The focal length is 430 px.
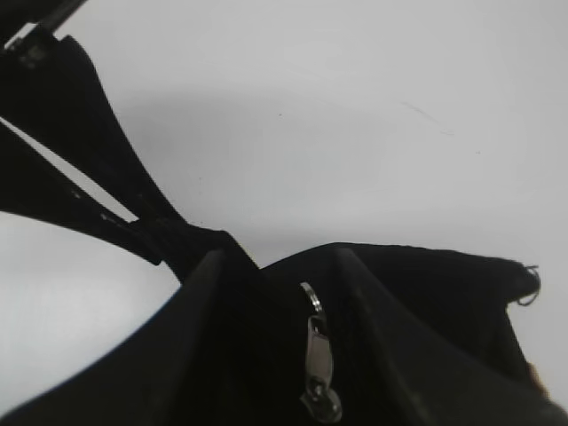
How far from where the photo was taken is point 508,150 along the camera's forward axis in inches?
13.14

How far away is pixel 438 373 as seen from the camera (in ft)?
0.218

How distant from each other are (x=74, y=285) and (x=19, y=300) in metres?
0.031

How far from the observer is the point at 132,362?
0.070m

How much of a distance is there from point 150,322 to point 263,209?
0.211 meters

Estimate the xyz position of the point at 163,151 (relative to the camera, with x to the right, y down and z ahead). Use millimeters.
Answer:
(-82, -30, 292)

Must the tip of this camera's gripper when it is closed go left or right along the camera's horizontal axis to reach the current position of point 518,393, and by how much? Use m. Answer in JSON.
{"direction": "right", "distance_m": 0.033}

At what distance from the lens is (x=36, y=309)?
0.840 feet

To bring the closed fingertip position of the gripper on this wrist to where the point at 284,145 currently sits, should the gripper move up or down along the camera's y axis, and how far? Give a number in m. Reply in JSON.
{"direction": "up", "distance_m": 0.062}

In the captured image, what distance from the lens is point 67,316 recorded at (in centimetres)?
25.8

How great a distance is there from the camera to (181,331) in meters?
0.080

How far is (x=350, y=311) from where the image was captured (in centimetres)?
9.6

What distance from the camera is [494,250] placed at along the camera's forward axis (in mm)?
313

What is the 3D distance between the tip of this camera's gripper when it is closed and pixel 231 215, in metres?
0.172

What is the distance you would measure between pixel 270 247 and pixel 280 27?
164mm

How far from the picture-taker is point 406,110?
32.8 centimetres

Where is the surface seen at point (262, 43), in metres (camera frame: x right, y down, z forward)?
(-0.017, -0.113, 0.321)

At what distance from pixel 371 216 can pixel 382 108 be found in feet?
0.274

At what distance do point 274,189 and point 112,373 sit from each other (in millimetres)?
234

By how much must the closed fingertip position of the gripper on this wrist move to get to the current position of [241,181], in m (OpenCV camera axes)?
(-0.029, -0.036, 0.174)

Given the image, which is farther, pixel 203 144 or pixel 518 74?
pixel 518 74

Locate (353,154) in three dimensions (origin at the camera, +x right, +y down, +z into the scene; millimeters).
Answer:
(49, -30, 313)

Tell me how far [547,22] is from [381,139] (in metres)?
0.188
